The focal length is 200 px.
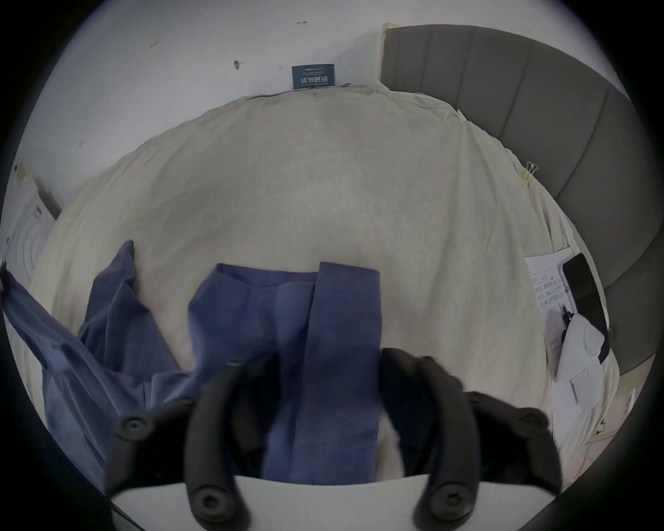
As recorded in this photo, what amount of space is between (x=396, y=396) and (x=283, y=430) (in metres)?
0.070

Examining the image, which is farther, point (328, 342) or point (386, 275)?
point (386, 275)

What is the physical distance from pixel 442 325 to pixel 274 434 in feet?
0.411

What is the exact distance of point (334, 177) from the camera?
0.588 ft

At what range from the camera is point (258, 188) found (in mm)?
176

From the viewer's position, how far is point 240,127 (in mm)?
285

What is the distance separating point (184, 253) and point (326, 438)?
17.6 cm

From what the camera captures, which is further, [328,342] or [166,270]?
[166,270]

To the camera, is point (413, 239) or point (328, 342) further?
point (413, 239)

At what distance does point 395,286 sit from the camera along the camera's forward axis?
125mm

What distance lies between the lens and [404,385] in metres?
0.076

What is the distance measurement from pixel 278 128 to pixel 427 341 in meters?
0.342

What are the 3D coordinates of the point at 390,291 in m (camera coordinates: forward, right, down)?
(0.124, 0.038, 0.016)

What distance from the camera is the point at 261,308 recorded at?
119 millimetres

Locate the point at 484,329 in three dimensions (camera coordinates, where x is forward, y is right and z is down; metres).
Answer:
(0.106, 0.106, 0.044)

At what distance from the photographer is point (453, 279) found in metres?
0.124

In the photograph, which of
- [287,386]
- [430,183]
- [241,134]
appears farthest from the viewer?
[241,134]

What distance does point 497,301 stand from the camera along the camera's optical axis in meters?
0.115

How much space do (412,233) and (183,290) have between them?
186mm

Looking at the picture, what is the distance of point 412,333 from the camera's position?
0.110 metres

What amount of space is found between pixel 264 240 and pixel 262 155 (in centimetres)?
14.1

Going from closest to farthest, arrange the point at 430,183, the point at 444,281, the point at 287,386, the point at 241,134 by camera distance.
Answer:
the point at 287,386 → the point at 444,281 → the point at 430,183 → the point at 241,134

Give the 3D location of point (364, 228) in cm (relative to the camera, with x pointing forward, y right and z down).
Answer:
(14.8, 2.5, -2.9)
